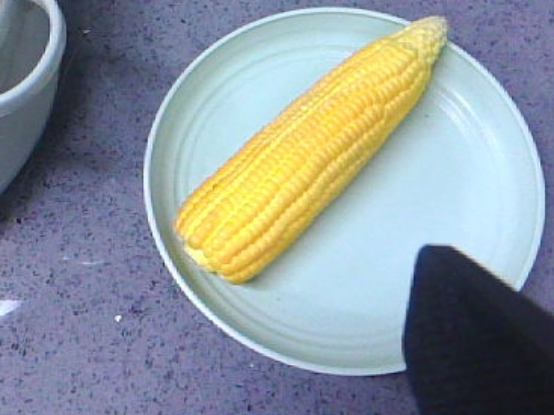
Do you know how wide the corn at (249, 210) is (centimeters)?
4.7 cm
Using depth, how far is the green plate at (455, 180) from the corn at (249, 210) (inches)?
4.5 in
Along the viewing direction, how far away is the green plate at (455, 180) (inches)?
15.3 in
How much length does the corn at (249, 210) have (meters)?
0.178 m
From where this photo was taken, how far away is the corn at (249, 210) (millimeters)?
351 mm
